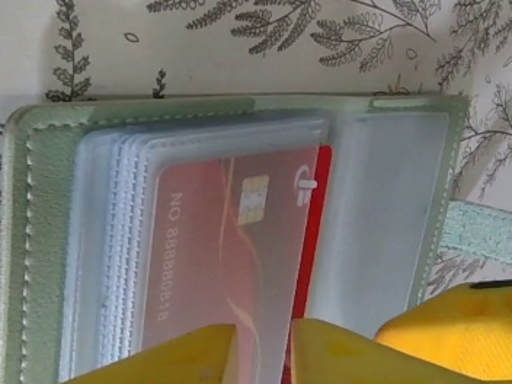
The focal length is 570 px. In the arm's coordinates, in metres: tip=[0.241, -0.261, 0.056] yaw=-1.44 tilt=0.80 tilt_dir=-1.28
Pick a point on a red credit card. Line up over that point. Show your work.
Red credit card: pixel (229, 214)
Where the gripper would land: (166, 286)
Gap right in the image: about 0.016 m
Gap up in the image: about 0.010 m
Image right, in the arm's axes = (cos(yaw), sin(yaw)) = (cos(-1.44), sin(-1.44)) = (0.130, -0.991)
Image up, in the arm's axes = (-sin(yaw), cos(yaw)) = (0.991, 0.130)
Move = gap right * image right + gap up * image up = 0.016 * (0.130, -0.991) + 0.010 * (0.991, 0.130) = (0.012, -0.015) m
Target = tip + move = (0.241, -0.261) + (0.012, -0.015) = (0.253, -0.276) m
Length of the move = sqrt(0.012^2 + (-0.015)^2) = 0.019 m
Already lined up (within 0.02 m)? 0.019 < 0.02, so yes
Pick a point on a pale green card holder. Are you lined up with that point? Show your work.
Pale green card holder: pixel (393, 144)
Where the gripper would land: (166, 286)
Gap right in the image: about 0.088 m
Gap up in the image: about 0.006 m
Image right, in the arm's axes = (cos(yaw), sin(yaw)) = (cos(-1.44), sin(-1.44)) = (0.130, -0.991)
Image up, in the arm's axes = (-sin(yaw), cos(yaw)) = (0.991, 0.130)
Move = gap right * image right + gap up * image up = 0.088 * (0.130, -0.991) + 0.006 * (0.991, 0.130) = (0.017, -0.086) m
Target = tip + move = (0.241, -0.261) + (0.017, -0.086) = (0.258, -0.347) m
Length of the move = sqrt(0.017^2 + (-0.086)^2) = 0.088 m
Lined up (within 0.02 m)? 0.088 >= 0.02, so no
